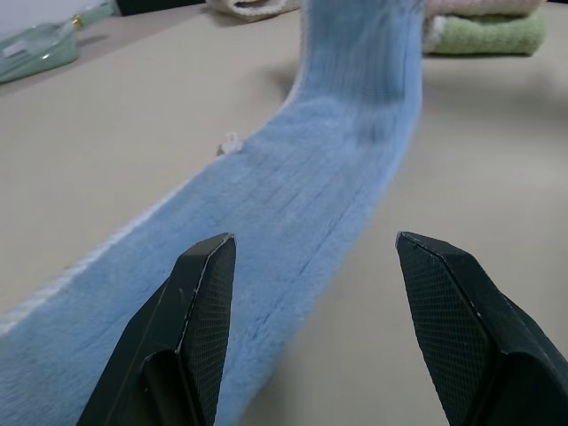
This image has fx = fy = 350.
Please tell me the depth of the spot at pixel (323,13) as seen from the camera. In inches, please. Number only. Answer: 10.7
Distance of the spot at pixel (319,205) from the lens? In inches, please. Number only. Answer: 7.8
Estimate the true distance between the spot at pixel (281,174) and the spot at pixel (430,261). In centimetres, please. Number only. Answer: 14.8
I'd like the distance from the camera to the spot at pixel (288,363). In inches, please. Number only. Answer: 5.1
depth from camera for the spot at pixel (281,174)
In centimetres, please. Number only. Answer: 22.1
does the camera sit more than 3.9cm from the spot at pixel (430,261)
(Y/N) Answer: Y.
